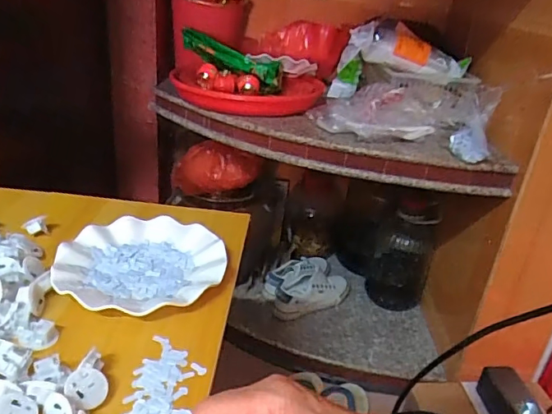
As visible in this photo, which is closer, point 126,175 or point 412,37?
point 412,37

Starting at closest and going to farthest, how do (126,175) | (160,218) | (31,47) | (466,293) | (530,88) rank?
(160,218) < (530,88) < (31,47) < (466,293) < (126,175)

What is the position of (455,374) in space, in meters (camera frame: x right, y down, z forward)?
(0.394, 0.367, 1.053)

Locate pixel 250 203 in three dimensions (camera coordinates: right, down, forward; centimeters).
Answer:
(-6.5, -1.0, 124.9)

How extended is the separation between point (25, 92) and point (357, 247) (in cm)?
100.0

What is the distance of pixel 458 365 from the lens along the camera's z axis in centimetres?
105.0

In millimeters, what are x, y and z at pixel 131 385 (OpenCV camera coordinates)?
(-123, 152, 409)

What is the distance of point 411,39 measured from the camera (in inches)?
39.31

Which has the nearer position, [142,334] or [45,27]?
[142,334]

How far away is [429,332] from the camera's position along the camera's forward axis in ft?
4.114

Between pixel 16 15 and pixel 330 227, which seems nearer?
pixel 16 15

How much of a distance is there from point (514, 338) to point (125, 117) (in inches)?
41.64

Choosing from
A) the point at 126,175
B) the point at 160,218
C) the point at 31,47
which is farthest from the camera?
the point at 126,175

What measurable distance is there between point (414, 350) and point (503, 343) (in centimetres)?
22.7

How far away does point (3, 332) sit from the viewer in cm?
44.0

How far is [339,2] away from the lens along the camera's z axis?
1342 mm

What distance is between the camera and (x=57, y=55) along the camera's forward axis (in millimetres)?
1101

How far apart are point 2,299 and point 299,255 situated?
1051 millimetres

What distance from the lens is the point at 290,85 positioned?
3.806 ft

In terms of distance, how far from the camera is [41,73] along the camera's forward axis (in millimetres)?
1136

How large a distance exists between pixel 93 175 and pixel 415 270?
933 mm

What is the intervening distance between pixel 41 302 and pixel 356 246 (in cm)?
110.6

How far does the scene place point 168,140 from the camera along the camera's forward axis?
145.8 cm
